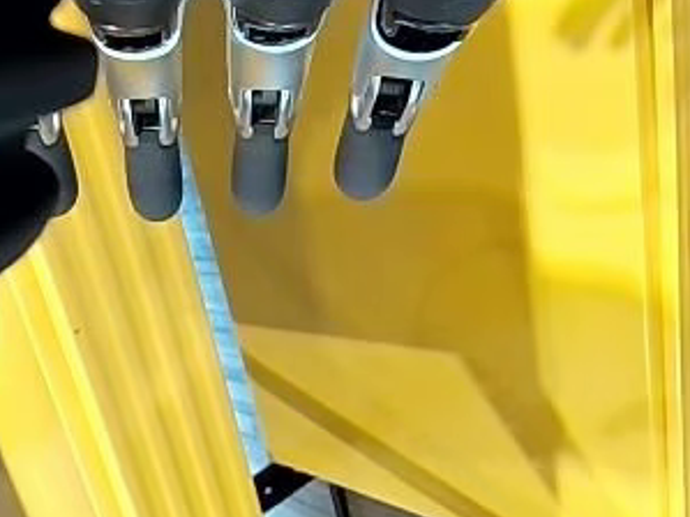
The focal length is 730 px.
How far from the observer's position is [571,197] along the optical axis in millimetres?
489

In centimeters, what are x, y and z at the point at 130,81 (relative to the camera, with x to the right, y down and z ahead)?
(-4.2, -3.5, 14.1)

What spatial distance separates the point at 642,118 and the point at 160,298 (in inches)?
13.43

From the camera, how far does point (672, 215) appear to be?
1.506 ft

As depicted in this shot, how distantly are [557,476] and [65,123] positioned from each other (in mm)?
501

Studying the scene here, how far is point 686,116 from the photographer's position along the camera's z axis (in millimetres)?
455

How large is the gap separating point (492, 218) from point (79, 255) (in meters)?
0.390

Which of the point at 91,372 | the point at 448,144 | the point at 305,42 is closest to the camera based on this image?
the point at 305,42

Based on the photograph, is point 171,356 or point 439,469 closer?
point 171,356

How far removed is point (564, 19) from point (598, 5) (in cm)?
2.0

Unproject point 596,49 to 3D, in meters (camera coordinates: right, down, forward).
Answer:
(0.138, -0.116, 0.451)

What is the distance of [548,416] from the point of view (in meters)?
0.561

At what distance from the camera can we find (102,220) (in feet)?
0.607

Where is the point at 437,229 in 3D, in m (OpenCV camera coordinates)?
(0.067, -0.020, 0.565)

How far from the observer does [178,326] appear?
206 mm

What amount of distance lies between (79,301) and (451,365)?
0.457m

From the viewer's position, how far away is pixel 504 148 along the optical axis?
50.7cm

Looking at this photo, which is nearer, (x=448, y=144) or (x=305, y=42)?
(x=305, y=42)

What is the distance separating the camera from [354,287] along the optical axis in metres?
0.648

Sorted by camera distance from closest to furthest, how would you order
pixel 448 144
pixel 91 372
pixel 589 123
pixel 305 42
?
pixel 305 42 < pixel 91 372 < pixel 589 123 < pixel 448 144

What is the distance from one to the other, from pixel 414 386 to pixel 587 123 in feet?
0.889

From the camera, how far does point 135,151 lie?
15.9 centimetres

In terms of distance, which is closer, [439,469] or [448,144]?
[448,144]
